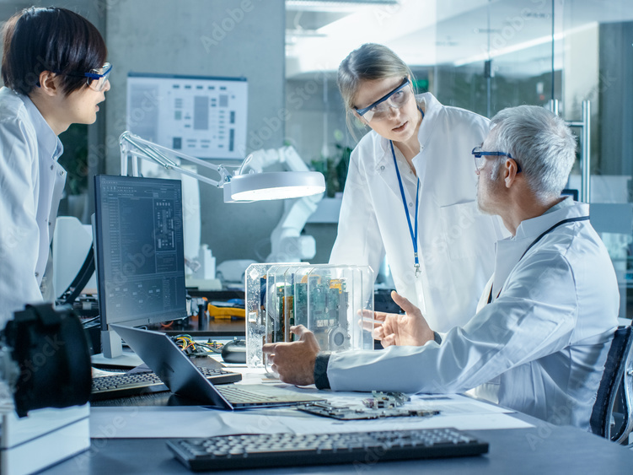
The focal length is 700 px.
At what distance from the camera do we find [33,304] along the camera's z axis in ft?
3.08

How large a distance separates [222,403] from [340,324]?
45 centimetres

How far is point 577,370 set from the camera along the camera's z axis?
1.50 meters

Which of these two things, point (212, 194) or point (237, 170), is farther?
point (212, 194)

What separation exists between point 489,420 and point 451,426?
116 mm

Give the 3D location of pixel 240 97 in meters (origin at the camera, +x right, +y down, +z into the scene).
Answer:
(-0.46, -0.86, 4.32)

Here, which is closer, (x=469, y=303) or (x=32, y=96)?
(x=32, y=96)

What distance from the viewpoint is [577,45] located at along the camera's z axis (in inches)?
233

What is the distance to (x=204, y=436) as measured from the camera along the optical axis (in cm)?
114

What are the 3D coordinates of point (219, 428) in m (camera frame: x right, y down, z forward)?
(-0.16, 0.32, 1.19)

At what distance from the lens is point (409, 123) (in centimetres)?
221

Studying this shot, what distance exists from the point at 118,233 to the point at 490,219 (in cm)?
114

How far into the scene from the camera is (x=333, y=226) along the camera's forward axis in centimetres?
498

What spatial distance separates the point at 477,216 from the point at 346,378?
98 cm

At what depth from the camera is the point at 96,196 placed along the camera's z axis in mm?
1690

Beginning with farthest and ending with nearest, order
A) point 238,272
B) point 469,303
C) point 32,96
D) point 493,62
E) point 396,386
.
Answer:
point 493,62, point 238,272, point 469,303, point 32,96, point 396,386

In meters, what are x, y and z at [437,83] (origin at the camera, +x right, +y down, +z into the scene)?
(1.12, -1.42, 6.46)

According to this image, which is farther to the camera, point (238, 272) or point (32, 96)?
point (238, 272)

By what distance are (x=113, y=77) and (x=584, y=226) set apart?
3314 millimetres

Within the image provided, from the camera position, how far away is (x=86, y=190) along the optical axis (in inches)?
204

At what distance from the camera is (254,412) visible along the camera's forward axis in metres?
1.30

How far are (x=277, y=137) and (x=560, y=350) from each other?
3.07 m

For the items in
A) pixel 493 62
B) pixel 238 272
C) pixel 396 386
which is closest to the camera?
pixel 396 386
